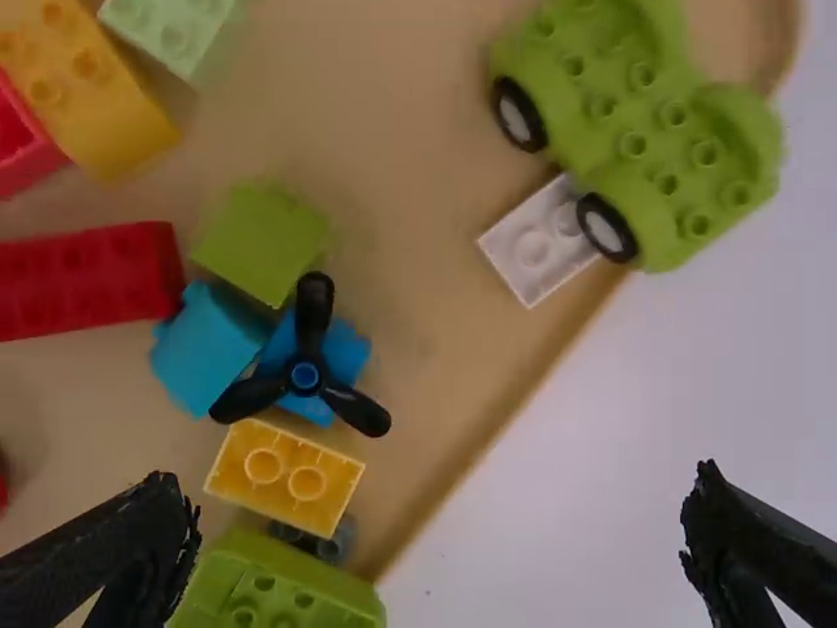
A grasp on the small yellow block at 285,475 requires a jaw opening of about 30 mm.
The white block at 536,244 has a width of 35 mm.
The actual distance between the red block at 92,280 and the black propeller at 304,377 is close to 76 mm.
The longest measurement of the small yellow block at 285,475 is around 48 mm.
